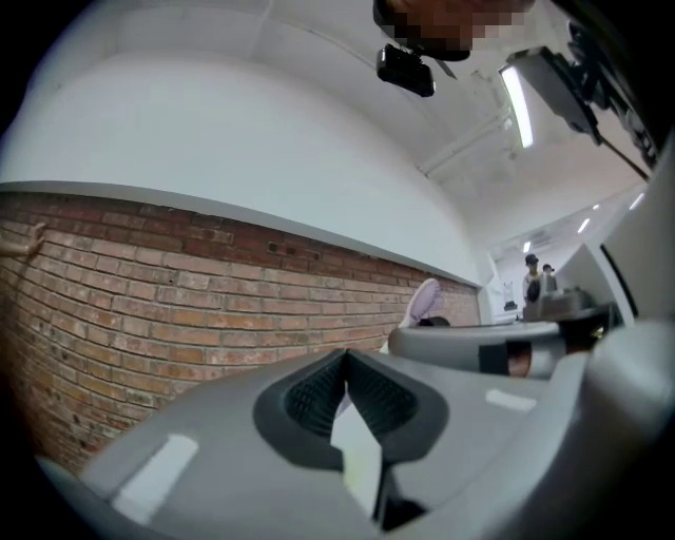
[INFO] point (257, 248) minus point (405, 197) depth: -55.2 centimetres
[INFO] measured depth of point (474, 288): 212.4 centimetres
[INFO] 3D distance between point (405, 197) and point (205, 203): 122.1 centimetres
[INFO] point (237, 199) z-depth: 42.6 centimetres
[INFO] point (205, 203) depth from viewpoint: 38.5 centimetres
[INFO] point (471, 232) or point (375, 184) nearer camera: Point (375, 184)
